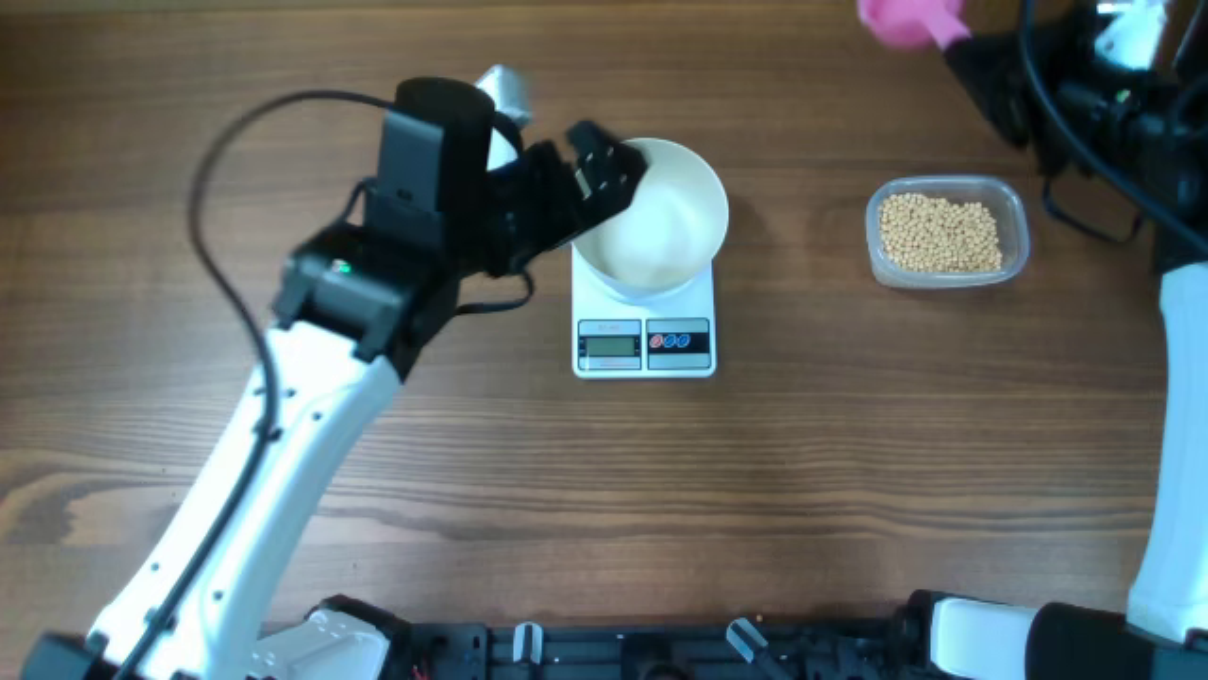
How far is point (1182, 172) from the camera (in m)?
0.411
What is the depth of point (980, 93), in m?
0.558
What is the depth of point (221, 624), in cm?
39.6
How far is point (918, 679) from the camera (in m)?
0.733
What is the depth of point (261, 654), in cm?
53.3
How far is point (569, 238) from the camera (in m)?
0.591
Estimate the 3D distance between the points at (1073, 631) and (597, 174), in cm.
38.2
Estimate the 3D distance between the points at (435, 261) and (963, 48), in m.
0.395
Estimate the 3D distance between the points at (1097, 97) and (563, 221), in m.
0.331
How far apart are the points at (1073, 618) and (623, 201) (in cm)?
35.5
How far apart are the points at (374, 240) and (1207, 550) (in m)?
0.448
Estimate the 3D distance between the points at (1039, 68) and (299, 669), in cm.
57.9
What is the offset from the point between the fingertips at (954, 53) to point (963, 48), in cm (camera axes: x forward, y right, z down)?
-1.1, 0.2, 0.0
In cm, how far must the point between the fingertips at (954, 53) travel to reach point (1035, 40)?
6.7
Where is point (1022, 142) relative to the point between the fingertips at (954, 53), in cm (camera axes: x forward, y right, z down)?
-3.7, 3.0, 7.1
